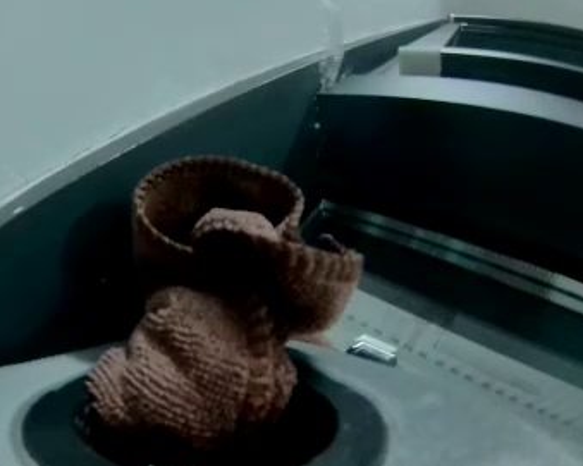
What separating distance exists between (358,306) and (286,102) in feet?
0.65

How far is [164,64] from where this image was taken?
102 millimetres

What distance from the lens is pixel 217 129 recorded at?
4.55 inches

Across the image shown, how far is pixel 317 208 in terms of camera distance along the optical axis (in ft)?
0.68

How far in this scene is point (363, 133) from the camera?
0.17 m

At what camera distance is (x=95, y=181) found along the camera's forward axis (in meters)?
0.08

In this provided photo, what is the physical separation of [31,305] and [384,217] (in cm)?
21.2

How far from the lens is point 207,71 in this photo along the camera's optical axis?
123 mm

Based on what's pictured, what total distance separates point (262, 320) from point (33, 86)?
0.12 meters

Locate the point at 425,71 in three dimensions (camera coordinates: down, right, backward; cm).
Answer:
(-12.5, 11.7, -19.1)

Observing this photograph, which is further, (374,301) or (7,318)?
(374,301)

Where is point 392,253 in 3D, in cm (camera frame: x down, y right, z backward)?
(1.7, 8.1, -21.3)

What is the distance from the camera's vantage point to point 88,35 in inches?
2.75

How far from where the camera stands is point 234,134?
0.408 feet

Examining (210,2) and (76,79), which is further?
(210,2)

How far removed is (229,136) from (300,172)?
6.6 cm

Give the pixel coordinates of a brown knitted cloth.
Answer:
(215, 332)
